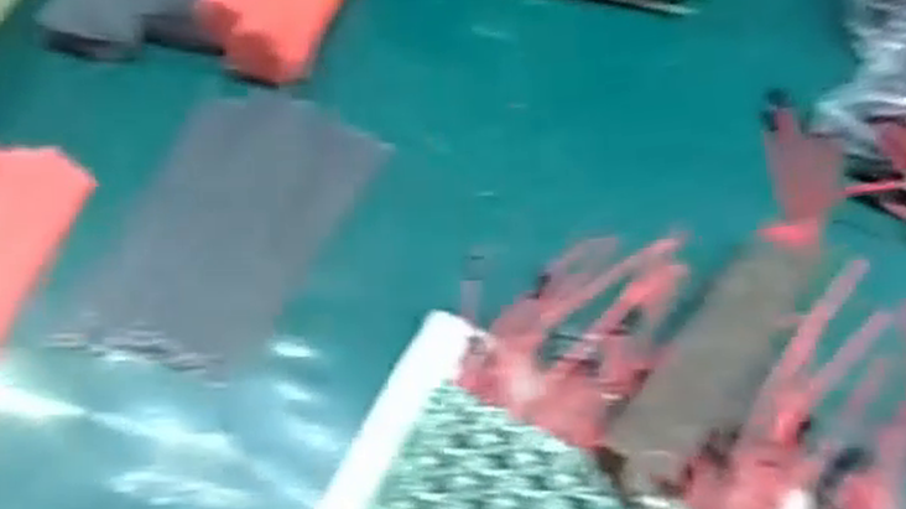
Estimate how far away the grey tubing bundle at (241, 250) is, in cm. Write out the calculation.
Edge pixels: (314, 102), (144, 358)
True span ≈ 16.7 cm
Span in pixels = √((314 − 144)² + (358 − 102)²) = 307 px
Focal length ≈ 990 px
Distance = focal length × true span ÷ span in pixels = 990 × 16.7 ÷ 307 = 53.9 cm
